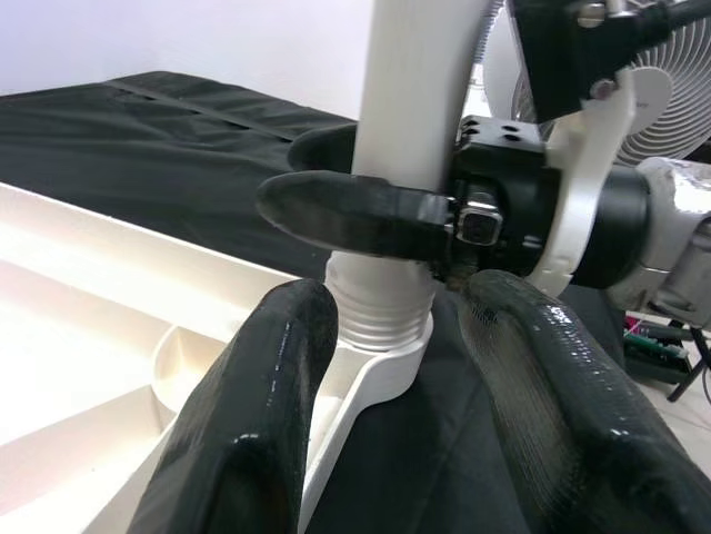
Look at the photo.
Input: Where along the depth axis is the point at <533, 517>, counting from the camera? Answer in millimeters. Number only.
Output: 65
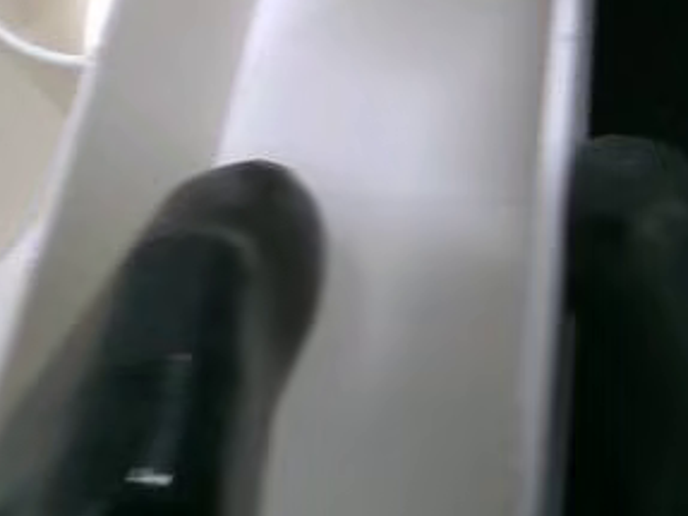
Input: Where along the depth axis is the point at <272, 90>, counting from the camera? Answer in millimeters. Number only.
Output: 145
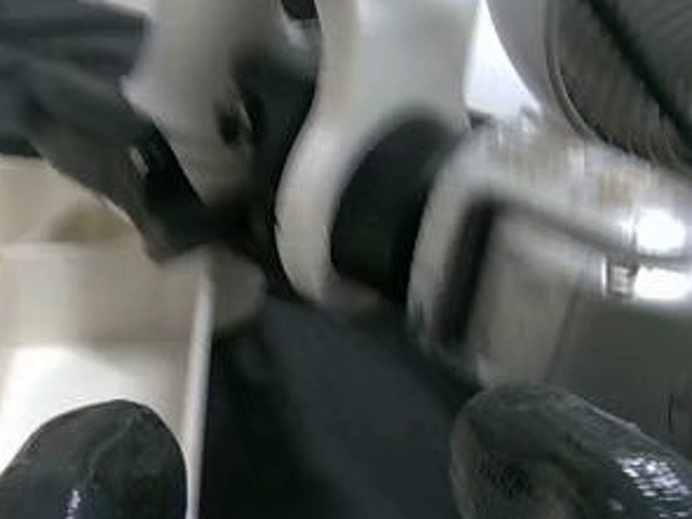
Input: Where along the depth axis is the point at <397, 252>, counting from the camera? Answer in millimeters. Number only.
Output: 214
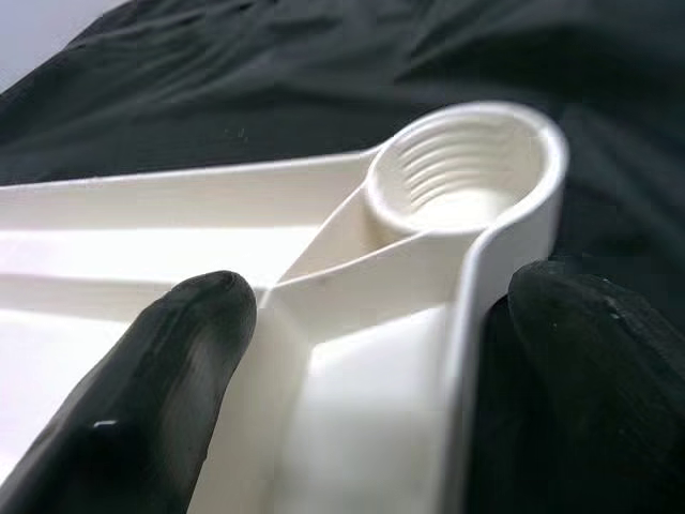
Input: Where along the depth axis is the point at <406, 153>, counting from the camera? Answer in millimeters. Number only.
Output: 137
